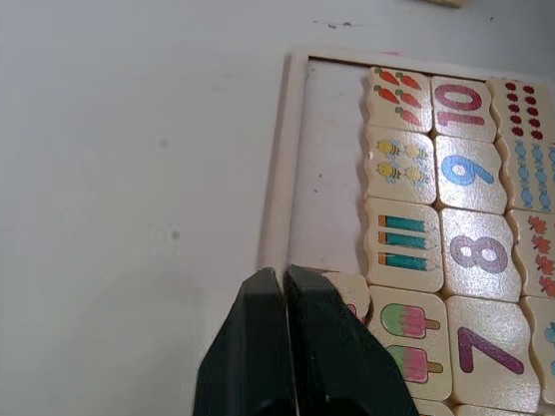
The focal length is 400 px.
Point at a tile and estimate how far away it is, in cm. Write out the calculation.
Location: (401, 241)
Edges: (364, 245), (439, 245)
Size in the image = 439 − 364 = 75 px
Actual size ≈ 2.8 cm
Depth = focal length × actual size ÷ size in the image = 400 × 2.8 ÷ 75 = 14.9 cm
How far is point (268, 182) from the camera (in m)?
0.158
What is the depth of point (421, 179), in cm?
15.7
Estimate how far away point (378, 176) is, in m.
0.157
